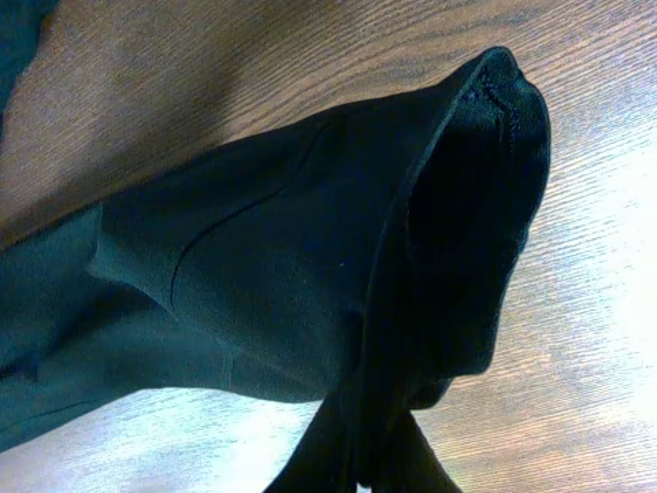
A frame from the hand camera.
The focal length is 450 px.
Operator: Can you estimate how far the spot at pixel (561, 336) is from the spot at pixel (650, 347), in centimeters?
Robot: 4.7
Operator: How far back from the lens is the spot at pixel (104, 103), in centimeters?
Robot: 27.5
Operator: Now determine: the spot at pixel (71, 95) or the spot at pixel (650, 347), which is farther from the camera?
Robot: spot at pixel (71, 95)
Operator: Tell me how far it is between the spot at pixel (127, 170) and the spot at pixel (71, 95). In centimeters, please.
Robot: 5.3
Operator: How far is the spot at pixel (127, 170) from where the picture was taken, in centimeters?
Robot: 29.1
